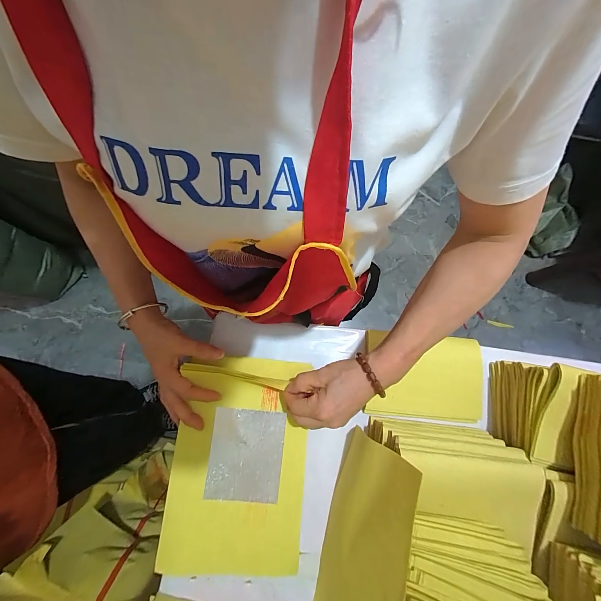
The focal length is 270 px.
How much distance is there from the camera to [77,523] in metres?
0.572

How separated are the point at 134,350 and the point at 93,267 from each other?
1.709ft

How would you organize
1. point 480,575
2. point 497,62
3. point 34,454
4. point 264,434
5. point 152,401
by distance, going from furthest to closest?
point 152,401
point 34,454
point 264,434
point 480,575
point 497,62

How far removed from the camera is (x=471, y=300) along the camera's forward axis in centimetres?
28.0

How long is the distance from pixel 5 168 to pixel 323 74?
1307mm

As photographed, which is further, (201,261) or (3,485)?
(3,485)

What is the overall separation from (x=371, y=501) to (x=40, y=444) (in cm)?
61.4

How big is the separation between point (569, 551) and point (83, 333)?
5.445 ft

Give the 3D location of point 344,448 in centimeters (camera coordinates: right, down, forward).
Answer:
(6.2, 20.8, 38.4)

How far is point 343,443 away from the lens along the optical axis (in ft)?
1.272

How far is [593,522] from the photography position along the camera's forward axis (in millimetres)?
278

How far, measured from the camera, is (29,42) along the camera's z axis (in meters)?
0.125

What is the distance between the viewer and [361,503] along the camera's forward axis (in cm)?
30.3

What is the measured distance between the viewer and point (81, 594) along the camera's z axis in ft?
1.517

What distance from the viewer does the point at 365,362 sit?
0.960 ft

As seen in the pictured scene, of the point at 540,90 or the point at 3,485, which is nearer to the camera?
the point at 540,90

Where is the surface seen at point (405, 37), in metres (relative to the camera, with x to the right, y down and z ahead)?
(0.048, -0.121, 0.126)

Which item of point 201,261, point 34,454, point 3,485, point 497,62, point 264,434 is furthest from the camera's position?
point 34,454

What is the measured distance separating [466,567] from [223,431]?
0.899ft

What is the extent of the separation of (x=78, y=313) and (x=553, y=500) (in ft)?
5.556

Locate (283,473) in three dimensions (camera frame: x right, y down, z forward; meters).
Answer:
(-0.021, 0.214, 0.340)

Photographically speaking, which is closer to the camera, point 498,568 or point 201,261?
point 201,261

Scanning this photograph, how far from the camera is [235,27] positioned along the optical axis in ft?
0.388
